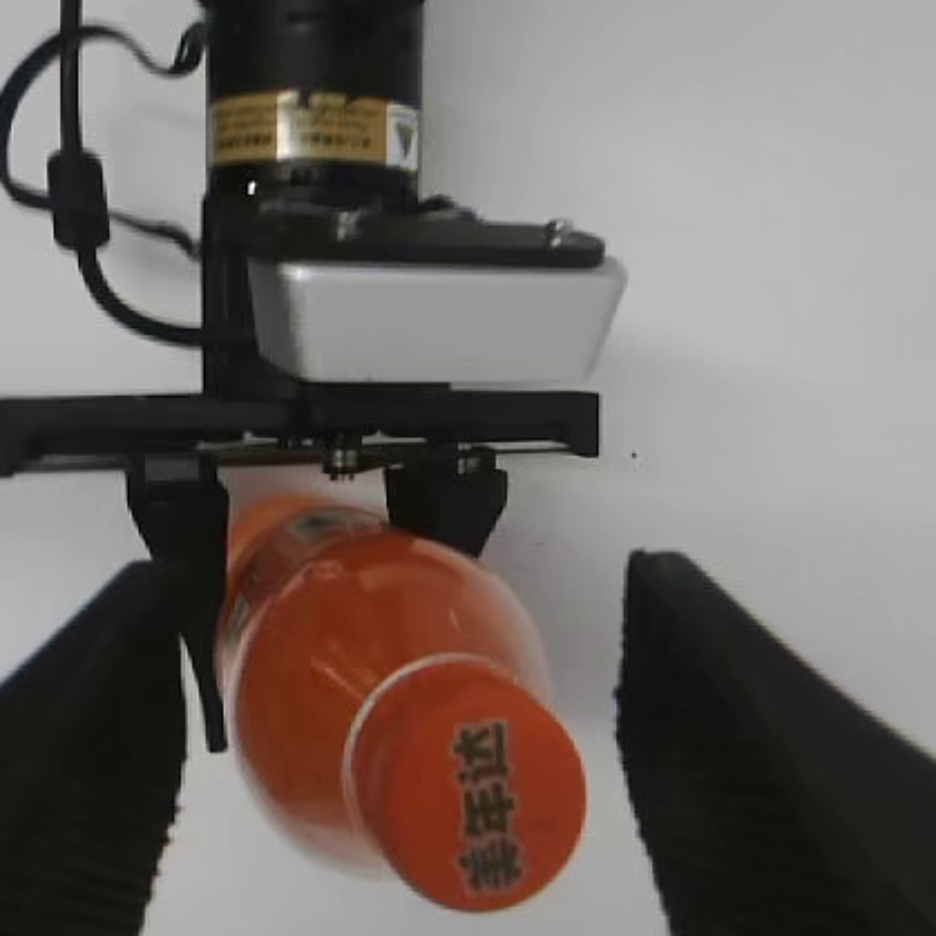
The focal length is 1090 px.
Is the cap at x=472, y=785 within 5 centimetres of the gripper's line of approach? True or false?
true
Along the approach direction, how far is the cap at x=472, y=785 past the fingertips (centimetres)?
About 1.1 centimetres.
